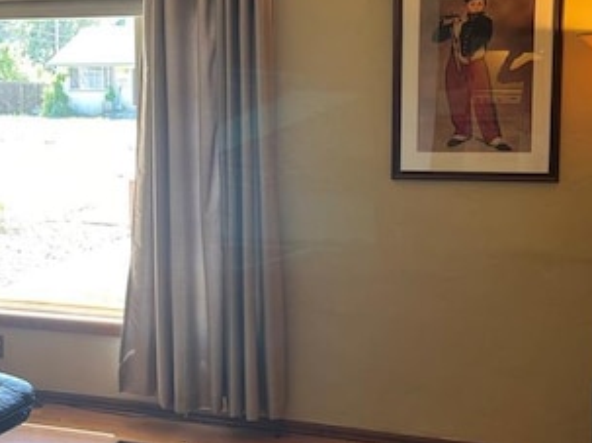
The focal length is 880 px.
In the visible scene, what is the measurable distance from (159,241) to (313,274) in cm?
66

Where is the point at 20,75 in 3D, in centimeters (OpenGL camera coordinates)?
(-129, 69, -397)

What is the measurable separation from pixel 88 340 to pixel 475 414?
1723 mm

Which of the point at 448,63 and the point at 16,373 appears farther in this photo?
the point at 16,373

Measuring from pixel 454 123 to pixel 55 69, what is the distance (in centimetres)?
179

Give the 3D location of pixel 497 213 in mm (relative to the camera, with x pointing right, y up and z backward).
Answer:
(767, 33, -3543)

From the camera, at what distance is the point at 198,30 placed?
3534mm

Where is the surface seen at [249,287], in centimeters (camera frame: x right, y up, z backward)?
(-20, -27, -363)

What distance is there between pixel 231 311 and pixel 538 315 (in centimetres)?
120

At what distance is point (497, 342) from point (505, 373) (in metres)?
0.13

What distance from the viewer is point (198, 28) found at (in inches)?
139

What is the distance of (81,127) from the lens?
397 centimetres

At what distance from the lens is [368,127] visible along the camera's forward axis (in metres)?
3.60

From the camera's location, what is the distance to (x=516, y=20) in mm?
3393

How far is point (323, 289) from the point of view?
3733 mm

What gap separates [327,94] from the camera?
361 cm

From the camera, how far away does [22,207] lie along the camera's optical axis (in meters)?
4.11

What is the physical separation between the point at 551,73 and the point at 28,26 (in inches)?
89.0

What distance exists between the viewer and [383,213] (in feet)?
11.9
